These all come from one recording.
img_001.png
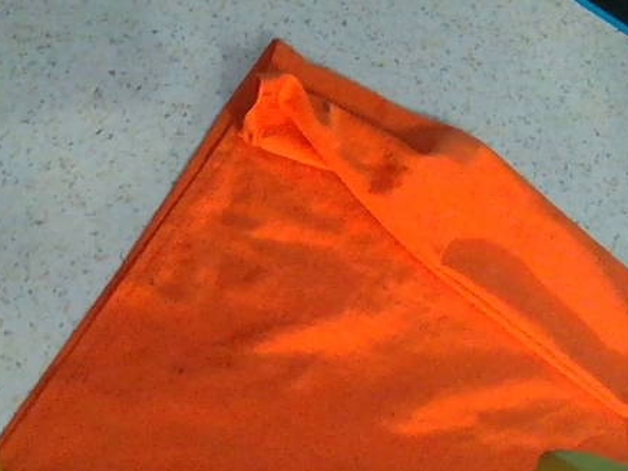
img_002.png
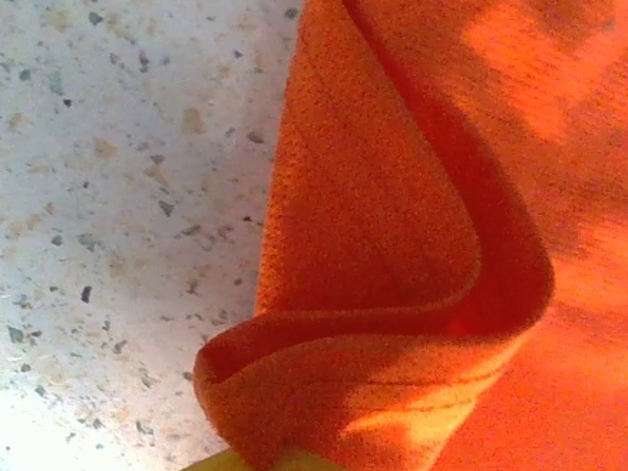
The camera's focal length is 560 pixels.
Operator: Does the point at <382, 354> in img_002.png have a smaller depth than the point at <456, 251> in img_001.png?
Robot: yes
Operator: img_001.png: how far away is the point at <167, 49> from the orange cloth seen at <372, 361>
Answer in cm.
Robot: approx. 23 cm
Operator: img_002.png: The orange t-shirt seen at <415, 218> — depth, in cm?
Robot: approx. 11 cm
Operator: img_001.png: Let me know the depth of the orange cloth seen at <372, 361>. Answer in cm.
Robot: approx. 33 cm
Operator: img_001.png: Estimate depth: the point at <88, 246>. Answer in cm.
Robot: approx. 30 cm
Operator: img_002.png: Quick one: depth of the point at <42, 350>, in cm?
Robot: approx. 10 cm
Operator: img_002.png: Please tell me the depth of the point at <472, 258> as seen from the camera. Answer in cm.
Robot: approx. 12 cm
